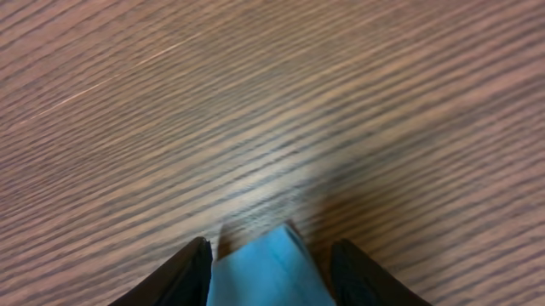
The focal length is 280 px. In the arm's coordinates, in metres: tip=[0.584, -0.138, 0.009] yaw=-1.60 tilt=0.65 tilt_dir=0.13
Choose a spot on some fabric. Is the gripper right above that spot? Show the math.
Fabric: pixel (266, 275)
Going straight down, the gripper lands at: (273, 248)
Offset right in the picture ≈ -0.003 m
Offset up in the picture ≈ -0.010 m
Picture right, in the arm's axes = (cos(yaw), sin(yaw)) = (cos(-1.60), sin(-1.60)) = (-0.029, -1.000)
Picture up, in the arm's axes = (-sin(yaw), cos(yaw)) = (1.000, -0.029)
Move = offset right × picture right + offset up × picture up = -0.003 × (-0.029, -1.000) + (-0.010) × (1.000, -0.029) = (-0.010, 0.003) m
Goal = tip + move = (0.584, -0.138) + (-0.010, 0.003) = (0.574, -0.135) m
Distance to move = √((-0.010)² + 0.003²) = 0.010 m
Lined up (within 0.02 m)? 0.010 < 0.02, so yes
